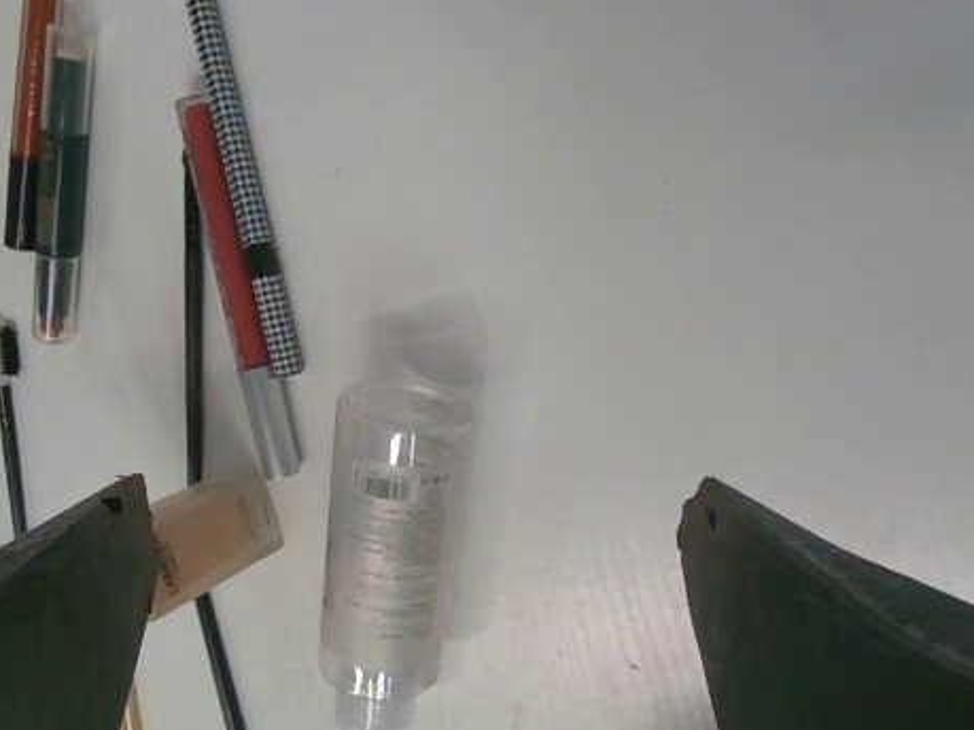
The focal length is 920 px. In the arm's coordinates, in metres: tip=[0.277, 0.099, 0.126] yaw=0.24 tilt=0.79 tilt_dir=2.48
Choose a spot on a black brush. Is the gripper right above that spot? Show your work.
Black brush: pixel (5, 340)
Going straight down, the gripper lands at: (657, 340)
Error right in the image ≈ -0.287 m
Error up in the image ≈ -0.038 m
Image right, in the arm's axes = (cos(yaw), sin(yaw)) = (cos(0.24), sin(0.24)) = (0.971, 0.238)
Image up, in the arm's axes = (-sin(yaw), cos(yaw)) = (-0.238, 0.971)
Move = error right × image right + error up × image up = -0.287 × (0.971, 0.238) + (-0.038) × (-0.238, 0.971) = (-0.270, -0.105) m
Target = tip + move = (0.277, 0.099) + (-0.270, -0.105) = (0.007, -0.006) m
Distance to move = √((-0.270)² + (-0.105)²) = 0.290 m
Lined up (within 0.02 m)? 0.290 ≥ 0.02, so no
